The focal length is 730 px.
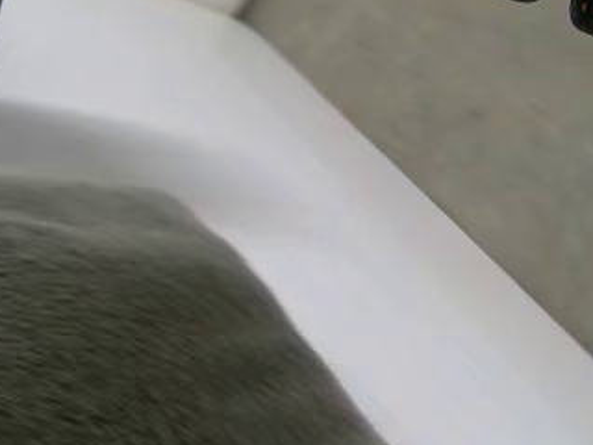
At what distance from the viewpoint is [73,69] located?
1.681ft

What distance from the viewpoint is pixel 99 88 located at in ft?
1.693

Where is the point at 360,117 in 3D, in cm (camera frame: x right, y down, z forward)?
(7.4, -12.2, 84.2)

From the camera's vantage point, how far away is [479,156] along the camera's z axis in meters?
0.749

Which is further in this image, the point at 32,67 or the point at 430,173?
the point at 430,173

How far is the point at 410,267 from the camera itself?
1.899 feet

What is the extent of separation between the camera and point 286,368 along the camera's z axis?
35.7 centimetres

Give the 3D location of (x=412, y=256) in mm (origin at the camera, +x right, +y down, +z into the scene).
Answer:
(96, 28, 606)

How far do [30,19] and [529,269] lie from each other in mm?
500

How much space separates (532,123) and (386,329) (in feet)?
1.132

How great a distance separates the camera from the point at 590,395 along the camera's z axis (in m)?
0.588

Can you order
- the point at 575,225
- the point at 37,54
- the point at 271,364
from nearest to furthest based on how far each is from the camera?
the point at 271,364, the point at 37,54, the point at 575,225

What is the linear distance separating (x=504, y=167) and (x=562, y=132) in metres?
0.066

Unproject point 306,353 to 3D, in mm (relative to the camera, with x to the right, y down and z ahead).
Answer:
(5, 67, 379)

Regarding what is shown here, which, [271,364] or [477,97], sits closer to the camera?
[271,364]

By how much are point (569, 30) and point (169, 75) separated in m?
0.386

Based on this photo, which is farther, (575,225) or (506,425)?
(575,225)

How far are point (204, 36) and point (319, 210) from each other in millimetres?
315

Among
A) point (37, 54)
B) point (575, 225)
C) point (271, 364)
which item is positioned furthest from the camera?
point (575, 225)

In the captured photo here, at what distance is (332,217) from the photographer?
1.881 feet

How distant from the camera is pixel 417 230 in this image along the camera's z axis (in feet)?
2.204

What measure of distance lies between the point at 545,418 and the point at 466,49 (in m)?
0.410

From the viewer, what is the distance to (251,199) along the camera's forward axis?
0.508m
